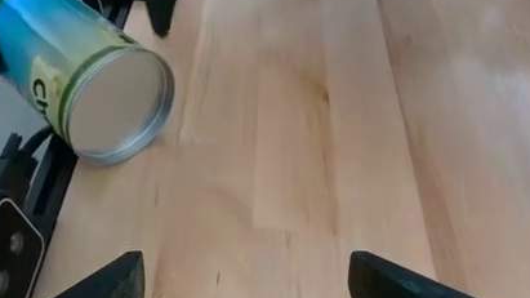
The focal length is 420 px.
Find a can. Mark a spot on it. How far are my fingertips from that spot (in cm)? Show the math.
Where the fingertips would meet: at (253, 267), depth ~ 10.9 cm
Can: at (94, 81), depth ~ 20.0 cm
Forward = object depth - fingertip depth = 20.0 - 10.9 = 9.1 cm
Right of the fingertips ~ -6.7 cm
Down from the fingertips ~ -7.3 cm
Distance = sqrt(forward**2 + right**2 + down**2) = sqrt(9.1**2 + (-6.7)**2 + (-7.3)**2) = 13.5 cm
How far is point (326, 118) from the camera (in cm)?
26.5
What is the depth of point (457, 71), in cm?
29.1
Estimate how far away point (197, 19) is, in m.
0.322
